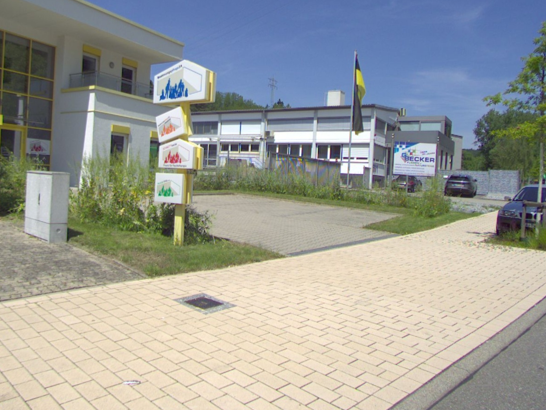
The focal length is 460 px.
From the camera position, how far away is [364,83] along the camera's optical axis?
83.7 feet

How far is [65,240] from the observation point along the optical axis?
737 centimetres

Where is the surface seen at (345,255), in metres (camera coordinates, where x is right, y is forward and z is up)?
(1.24, 8.49, -0.85)

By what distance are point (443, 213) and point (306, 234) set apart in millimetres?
8254

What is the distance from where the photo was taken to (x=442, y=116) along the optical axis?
44048 millimetres

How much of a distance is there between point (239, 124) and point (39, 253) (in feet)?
130

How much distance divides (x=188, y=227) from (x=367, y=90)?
1988 cm

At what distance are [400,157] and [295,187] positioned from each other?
5342mm

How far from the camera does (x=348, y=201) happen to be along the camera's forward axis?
19890mm

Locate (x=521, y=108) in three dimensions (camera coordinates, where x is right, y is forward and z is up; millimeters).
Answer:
(5650, 11584, 2174)

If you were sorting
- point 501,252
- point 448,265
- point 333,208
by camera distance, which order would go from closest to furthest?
point 448,265 < point 501,252 < point 333,208

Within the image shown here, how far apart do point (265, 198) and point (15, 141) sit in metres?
12.3

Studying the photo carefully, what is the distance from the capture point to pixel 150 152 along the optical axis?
8.26 meters

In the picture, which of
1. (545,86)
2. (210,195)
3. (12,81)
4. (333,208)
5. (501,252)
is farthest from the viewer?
(12,81)

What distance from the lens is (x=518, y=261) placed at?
30.2 feet

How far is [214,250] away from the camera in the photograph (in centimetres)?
761

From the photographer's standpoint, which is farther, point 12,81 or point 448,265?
point 12,81

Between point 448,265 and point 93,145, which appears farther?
point 93,145

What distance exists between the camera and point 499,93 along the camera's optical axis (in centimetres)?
1195

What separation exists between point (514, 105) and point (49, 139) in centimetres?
1718

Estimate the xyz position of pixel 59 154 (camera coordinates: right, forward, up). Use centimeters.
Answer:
(-932, 1886, 209)

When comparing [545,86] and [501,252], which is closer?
[501,252]

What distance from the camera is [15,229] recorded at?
25.8 feet
